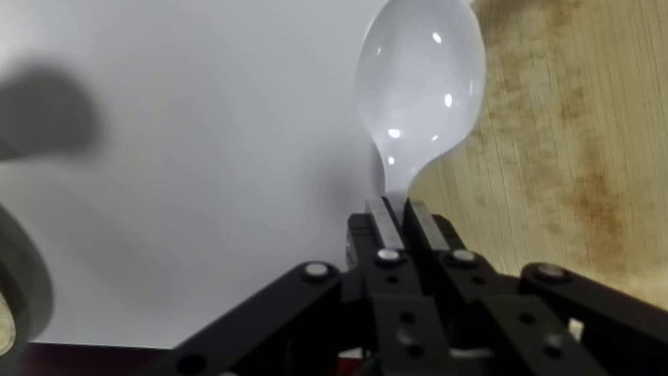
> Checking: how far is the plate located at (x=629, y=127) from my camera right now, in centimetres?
29.1 centimetres
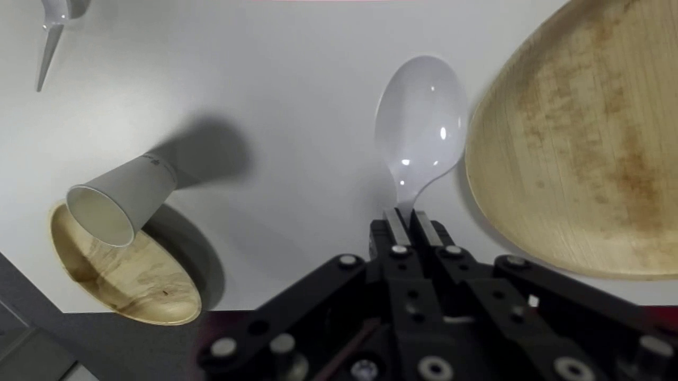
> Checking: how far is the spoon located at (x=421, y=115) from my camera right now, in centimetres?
16.4 centimetres
